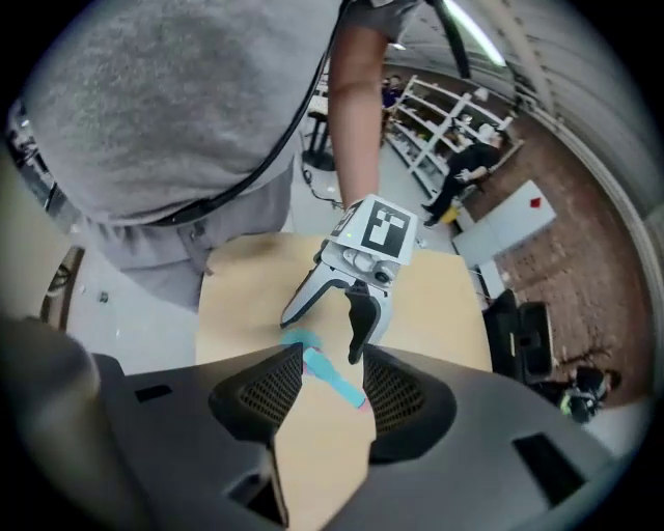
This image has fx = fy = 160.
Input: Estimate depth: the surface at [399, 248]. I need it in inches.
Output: The depth is 6.7in.
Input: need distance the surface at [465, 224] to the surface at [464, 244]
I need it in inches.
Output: Roughly 26.0in.
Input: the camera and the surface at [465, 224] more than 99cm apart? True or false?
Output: true
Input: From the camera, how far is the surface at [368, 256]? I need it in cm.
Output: Estimated at 17.2cm.
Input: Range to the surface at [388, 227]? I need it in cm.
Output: The surface at [388, 227] sits about 16.4cm away.
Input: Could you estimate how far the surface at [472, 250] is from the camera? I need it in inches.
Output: The surface at [472, 250] sits about 73.7in away.
